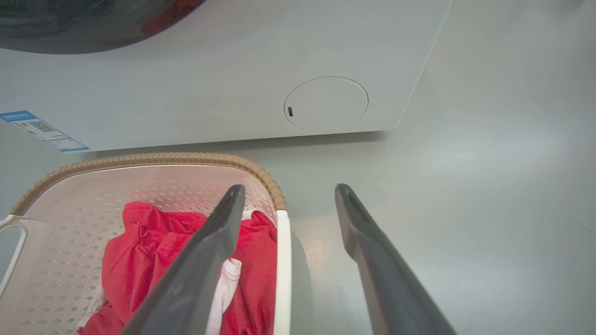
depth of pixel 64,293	23.1 cm
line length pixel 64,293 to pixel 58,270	2.6 cm
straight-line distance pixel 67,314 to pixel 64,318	0.4 cm
